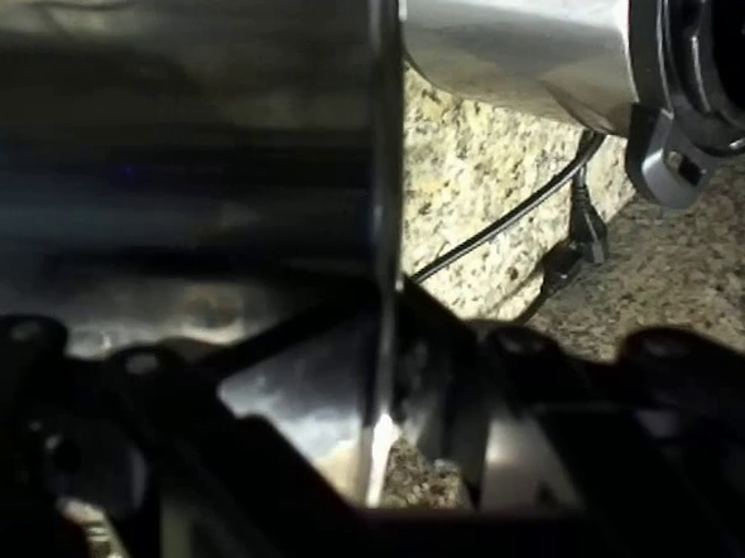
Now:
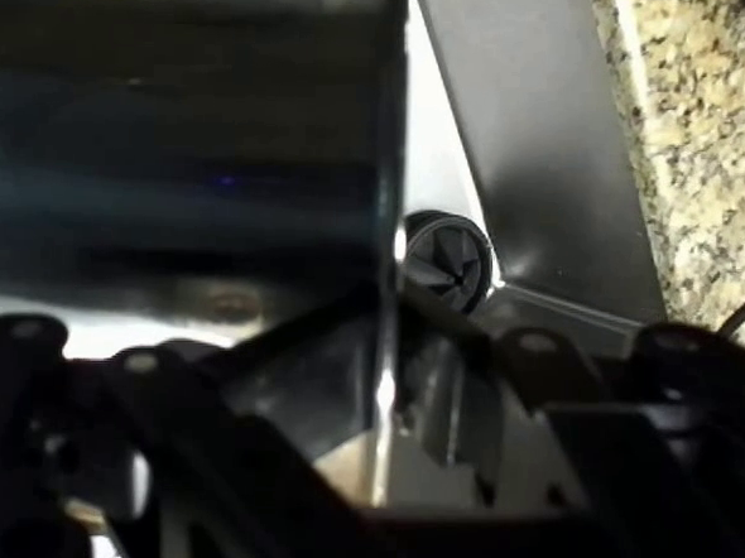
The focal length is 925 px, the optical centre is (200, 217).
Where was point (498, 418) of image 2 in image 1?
on the gripper
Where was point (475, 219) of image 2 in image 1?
hidden
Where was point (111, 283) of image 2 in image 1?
moved
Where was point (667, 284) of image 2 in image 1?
hidden
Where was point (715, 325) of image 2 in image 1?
hidden
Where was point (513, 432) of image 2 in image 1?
on the gripper
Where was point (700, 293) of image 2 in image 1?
hidden
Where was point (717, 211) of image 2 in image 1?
hidden
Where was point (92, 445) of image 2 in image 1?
on the gripper
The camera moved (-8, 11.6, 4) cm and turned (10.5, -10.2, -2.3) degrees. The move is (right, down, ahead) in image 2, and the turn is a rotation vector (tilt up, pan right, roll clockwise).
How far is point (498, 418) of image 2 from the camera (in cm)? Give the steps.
Same point in image 1: it moves with the camera, so can't triangulate
Depth by eye ~ 13.0 cm
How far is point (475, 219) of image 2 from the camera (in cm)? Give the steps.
Same point in image 1: hidden, so can't triangulate
Depth by eye ~ 64.7 cm
